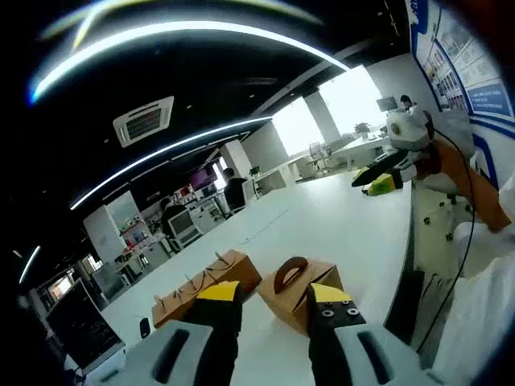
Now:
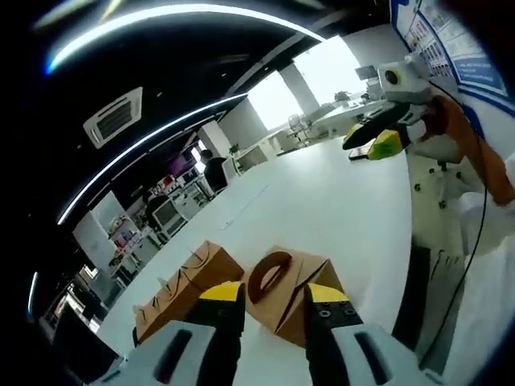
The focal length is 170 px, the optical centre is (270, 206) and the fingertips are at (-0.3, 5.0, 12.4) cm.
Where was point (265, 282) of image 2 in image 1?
[287, 278]
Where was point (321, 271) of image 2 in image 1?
[328, 274]
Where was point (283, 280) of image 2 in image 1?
[299, 278]
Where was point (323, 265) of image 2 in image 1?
[329, 270]
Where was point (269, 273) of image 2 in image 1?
[291, 272]
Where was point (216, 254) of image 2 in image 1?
[242, 260]
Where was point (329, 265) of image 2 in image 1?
[335, 270]
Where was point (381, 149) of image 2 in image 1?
[378, 189]
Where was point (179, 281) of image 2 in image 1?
[204, 279]
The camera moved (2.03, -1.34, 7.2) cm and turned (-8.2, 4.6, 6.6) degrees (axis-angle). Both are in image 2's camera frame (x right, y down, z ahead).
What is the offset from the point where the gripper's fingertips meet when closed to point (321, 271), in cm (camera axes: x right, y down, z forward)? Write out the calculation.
Same point in image 1: (328, 274)
Lens distortion: too large to triangulate
Depth ≈ 16.1 cm
Right of the camera ≈ 5.3 cm
Down from the camera ≈ 6.7 cm
Offset = (right, down, depth) - fingertips = (5.3, 6.7, 16.1) - (-0.3, 5.0, 12.4) = (5.6, 1.7, 3.7) cm
Would the fingertips close on that exact spot? no
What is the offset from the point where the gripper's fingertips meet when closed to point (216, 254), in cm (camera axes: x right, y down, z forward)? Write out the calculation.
Same point in image 1: (242, 260)
Lens distortion: too large to triangulate
Depth ≈ 31.3 cm
Right of the camera ≈ -10.5 cm
Down from the camera ≈ 9.5 cm
Offset = (right, down, depth) - fingertips = (-10.5, 9.5, 31.3) - (-0.3, 5.0, 12.4) = (-10.2, 4.5, 18.9) cm
Would the fingertips close on that exact spot? no
